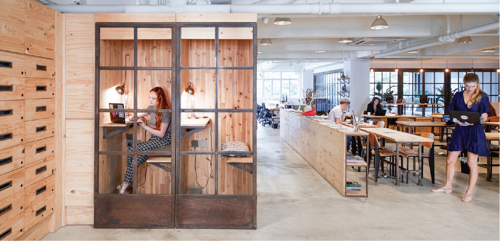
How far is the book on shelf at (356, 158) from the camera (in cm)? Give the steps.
Endpoints: (346, 158), (364, 158)
True size ≈ 26.6 cm
Apparent size = 364 - 346 = 18 px
Focal length ≈ 340 px
Depth = focal length × true size / apparent size = 340 × 26.6 / 18 = 502.4 cm
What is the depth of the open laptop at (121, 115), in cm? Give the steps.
Endpoints: (109, 103), (132, 122)
True size ≈ 34.0 cm
Apparent size = √((132 - 109)² + (122 - 103)²) = 30 px
Depth = focal length × true size / apparent size = 340 × 34.0 / 30 = 385.3 cm
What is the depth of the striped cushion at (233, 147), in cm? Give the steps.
Endpoints: (221, 149), (249, 149)
True size ≈ 34.7 cm
Apparent size = 249 - 221 = 28 px
Depth = focal length × true size / apparent size = 340 × 34.7 / 28 = 421.4 cm
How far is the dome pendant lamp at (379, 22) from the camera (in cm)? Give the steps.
Endpoints: (370, 26), (388, 26)
True size ≈ 33.3 cm
Apparent size = 388 - 370 = 18 px
Depth = focal length × true size / apparent size = 340 × 33.3 / 18 = 629.0 cm
